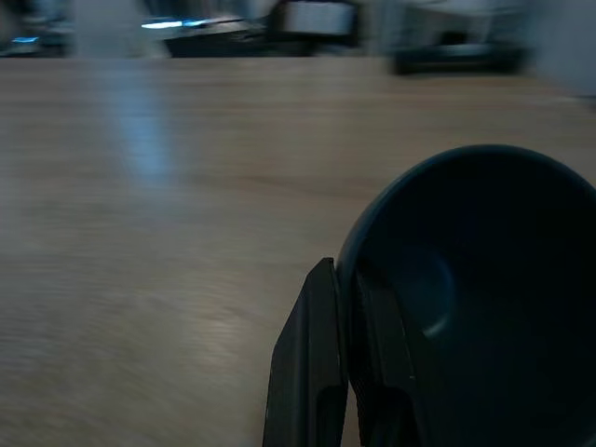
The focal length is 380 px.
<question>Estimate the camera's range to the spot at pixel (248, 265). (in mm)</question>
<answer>Roughly 191 mm.</answer>
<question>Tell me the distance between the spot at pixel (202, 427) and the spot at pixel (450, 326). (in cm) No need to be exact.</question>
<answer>That's roughly 9 cm.</answer>
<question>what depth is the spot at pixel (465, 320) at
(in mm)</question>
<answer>I'd estimate 140 mm.</answer>
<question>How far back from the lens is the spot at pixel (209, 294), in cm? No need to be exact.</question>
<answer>It's roughly 18 cm from the lens.</answer>
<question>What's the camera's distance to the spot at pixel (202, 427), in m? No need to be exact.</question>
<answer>0.12 m or so.</answer>
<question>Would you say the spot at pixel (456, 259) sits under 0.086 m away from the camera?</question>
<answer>nope</answer>
